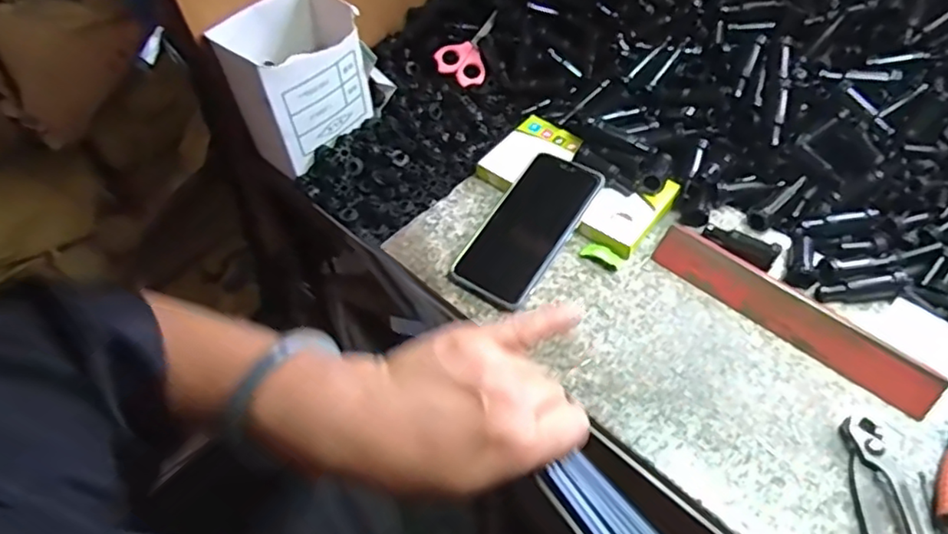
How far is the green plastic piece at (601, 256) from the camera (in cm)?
55.2
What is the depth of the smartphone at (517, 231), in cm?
55.4
